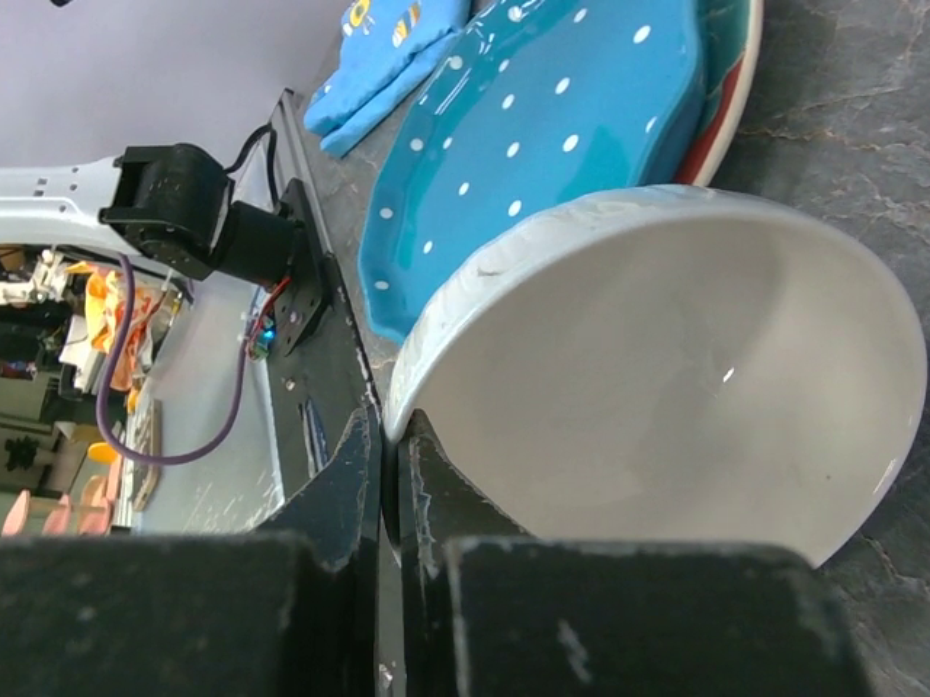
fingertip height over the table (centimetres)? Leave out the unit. 11.0
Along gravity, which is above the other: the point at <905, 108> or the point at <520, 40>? point at <520, 40>
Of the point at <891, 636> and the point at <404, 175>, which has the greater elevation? point at <404, 175>
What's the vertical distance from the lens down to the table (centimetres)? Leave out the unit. 19.1
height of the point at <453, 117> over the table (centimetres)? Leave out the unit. 2.7
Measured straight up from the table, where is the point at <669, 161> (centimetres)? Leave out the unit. 3.5
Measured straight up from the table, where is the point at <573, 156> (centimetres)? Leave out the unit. 3.0
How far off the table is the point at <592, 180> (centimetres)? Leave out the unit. 3.1
